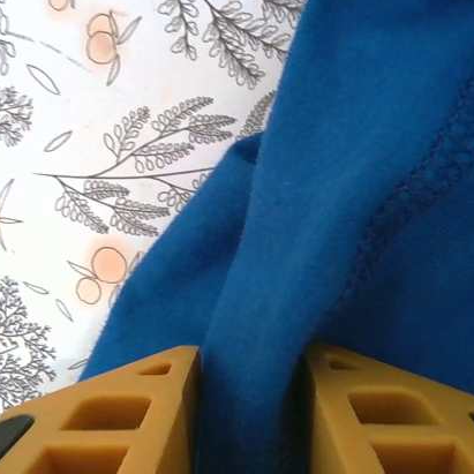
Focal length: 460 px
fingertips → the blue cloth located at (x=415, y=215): 45 millimeters
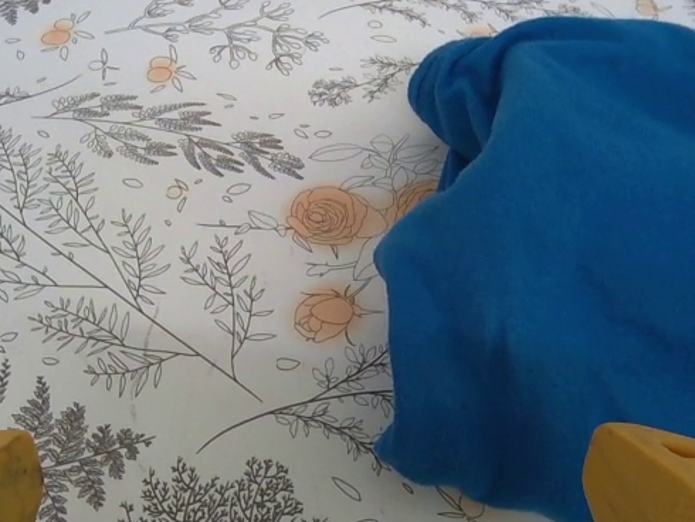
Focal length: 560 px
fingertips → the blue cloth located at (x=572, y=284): 74 millimeters
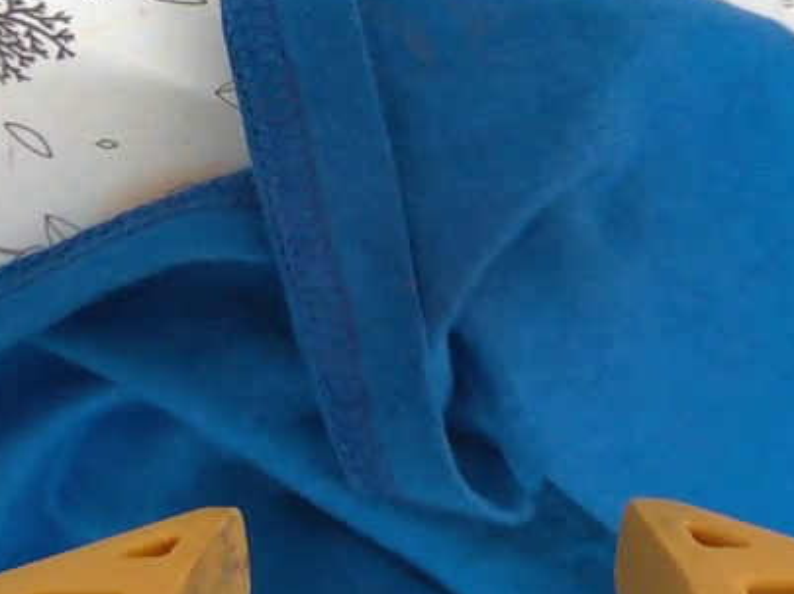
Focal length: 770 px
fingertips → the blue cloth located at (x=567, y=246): 50 millimeters
